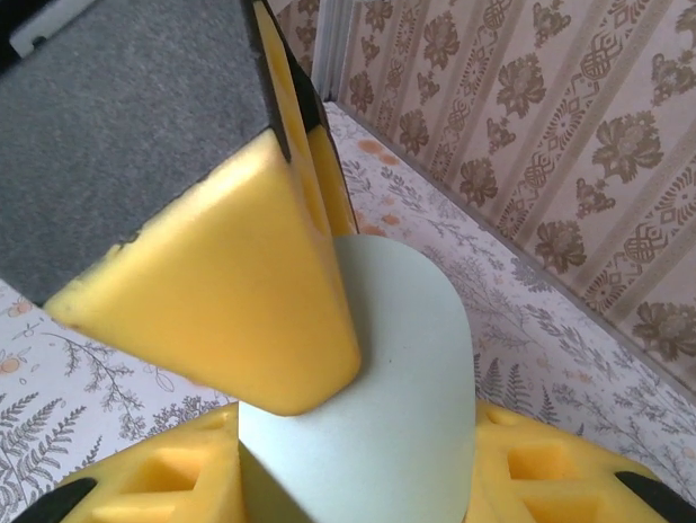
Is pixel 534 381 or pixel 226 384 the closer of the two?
pixel 226 384

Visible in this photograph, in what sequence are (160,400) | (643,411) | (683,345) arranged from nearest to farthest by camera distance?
(160,400) → (643,411) → (683,345)

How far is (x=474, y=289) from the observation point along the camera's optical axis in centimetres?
48.5

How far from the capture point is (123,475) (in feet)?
0.211

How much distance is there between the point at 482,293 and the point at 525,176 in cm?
17.2

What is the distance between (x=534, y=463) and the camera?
71 mm

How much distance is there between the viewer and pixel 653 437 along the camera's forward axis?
0.386m

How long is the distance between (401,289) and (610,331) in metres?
0.499

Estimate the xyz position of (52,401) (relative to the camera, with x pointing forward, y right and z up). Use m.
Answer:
(0.323, -0.219, -0.104)

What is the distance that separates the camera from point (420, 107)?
2.161 feet

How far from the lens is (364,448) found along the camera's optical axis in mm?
70

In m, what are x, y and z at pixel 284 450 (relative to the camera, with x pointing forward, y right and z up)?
(0.070, -0.010, -0.030)

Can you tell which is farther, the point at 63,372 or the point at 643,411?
the point at 643,411

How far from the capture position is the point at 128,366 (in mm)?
353

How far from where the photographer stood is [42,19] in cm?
7.0

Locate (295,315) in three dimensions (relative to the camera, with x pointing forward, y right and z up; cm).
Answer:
(6.1, -0.7, -0.7)

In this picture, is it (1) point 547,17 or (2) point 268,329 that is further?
(1) point 547,17

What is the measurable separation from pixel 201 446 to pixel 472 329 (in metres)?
0.400

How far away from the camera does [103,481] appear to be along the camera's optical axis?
63 mm

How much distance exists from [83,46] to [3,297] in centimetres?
41.6

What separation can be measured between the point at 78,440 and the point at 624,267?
53.4 centimetres

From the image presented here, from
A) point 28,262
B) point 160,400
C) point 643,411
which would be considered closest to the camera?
point 28,262

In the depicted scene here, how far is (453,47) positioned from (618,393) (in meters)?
0.457
